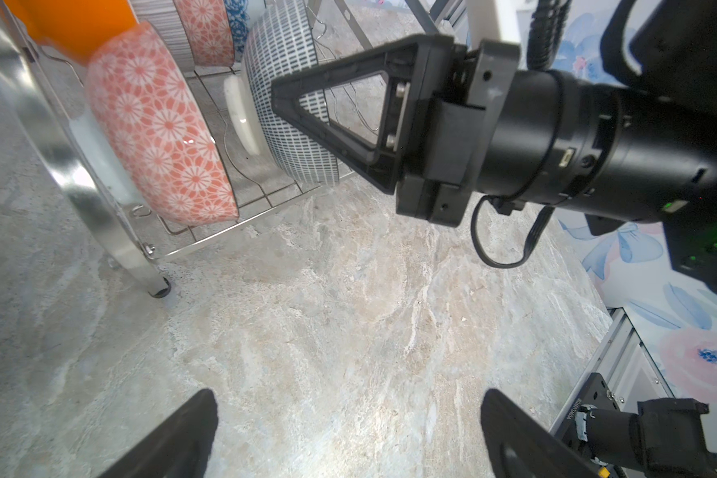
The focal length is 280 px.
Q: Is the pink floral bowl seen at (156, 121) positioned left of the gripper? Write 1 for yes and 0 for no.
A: 1
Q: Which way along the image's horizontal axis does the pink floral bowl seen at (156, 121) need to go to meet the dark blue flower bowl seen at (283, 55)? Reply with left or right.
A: right
